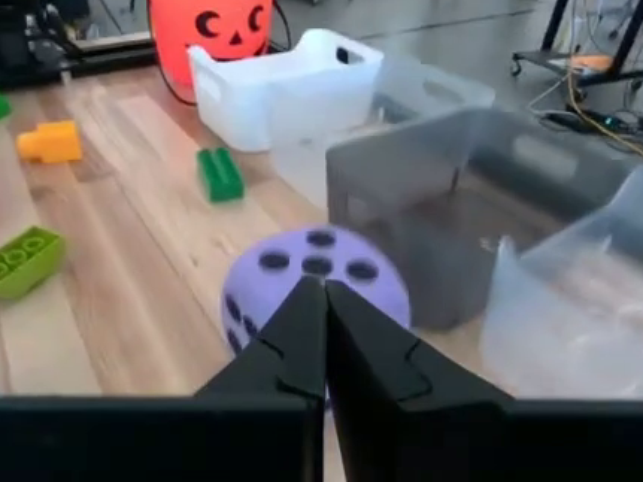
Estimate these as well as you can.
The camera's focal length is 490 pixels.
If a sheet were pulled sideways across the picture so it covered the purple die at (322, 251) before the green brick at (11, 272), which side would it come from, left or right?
Right
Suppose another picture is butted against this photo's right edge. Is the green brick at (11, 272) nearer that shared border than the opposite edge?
No
